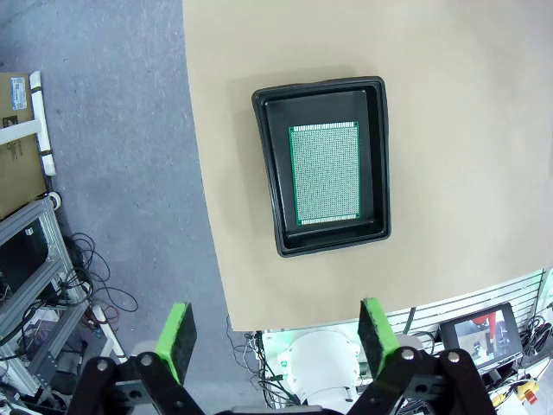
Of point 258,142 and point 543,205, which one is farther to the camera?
point 543,205

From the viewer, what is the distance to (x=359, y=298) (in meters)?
0.43

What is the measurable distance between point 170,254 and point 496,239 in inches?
50.60

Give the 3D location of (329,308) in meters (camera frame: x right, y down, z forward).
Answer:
(0.077, 0.142, 0.437)

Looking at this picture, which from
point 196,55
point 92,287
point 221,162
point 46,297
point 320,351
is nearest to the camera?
point 196,55

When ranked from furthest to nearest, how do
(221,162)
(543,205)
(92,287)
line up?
(92,287)
(543,205)
(221,162)

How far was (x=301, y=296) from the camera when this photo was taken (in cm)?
42.5

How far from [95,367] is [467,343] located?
0.80 metres

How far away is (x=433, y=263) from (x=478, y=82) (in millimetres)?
266

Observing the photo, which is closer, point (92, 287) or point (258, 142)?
point (258, 142)

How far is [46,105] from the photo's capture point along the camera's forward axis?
105.9 cm

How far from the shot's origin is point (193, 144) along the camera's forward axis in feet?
3.89

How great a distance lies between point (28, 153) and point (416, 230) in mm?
1449

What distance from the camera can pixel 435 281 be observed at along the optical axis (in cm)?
43.4

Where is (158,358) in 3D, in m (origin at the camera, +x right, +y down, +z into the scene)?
(-0.042, 0.052, 0.097)

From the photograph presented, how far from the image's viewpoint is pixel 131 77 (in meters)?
1.06

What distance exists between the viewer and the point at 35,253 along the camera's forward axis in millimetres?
1045

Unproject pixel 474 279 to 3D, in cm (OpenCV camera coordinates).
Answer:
(33.3, 11.5, 44.1)

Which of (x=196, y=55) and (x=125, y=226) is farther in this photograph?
(x=125, y=226)

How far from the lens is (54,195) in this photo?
3.821 ft

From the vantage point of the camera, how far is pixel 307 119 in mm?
331

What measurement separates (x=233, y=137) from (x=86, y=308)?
1441mm

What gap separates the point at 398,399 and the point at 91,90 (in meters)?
1.39
